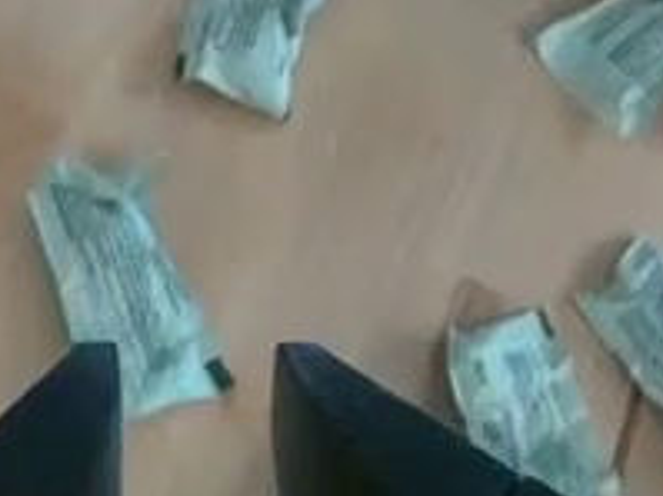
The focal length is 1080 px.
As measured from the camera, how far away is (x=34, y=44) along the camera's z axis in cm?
21.4

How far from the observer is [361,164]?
235 millimetres

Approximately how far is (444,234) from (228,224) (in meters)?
0.05

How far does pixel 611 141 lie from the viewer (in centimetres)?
26.2

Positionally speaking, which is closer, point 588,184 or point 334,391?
point 334,391

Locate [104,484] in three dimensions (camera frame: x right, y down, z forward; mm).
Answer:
(-17, 18, 81)

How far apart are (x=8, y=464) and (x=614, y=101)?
0.21 meters

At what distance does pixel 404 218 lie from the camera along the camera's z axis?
9.29 inches

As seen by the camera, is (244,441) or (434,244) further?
(434,244)

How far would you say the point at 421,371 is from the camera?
228 millimetres

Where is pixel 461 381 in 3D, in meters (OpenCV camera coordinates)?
(0.024, 0.026, 0.223)

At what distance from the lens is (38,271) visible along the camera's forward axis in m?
0.20

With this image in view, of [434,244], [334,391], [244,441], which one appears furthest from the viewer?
[434,244]

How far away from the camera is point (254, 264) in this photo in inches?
8.66

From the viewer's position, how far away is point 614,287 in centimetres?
24.7

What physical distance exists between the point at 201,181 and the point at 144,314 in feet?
0.11

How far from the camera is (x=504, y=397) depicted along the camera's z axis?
228 millimetres

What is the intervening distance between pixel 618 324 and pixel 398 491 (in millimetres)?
176

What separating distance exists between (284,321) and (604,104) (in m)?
0.09

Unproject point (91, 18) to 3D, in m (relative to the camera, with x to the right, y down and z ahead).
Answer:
(-0.050, -0.048, 0.220)

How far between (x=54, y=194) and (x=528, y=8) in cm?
12.5

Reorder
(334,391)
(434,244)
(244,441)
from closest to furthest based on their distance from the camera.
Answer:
(334,391)
(244,441)
(434,244)
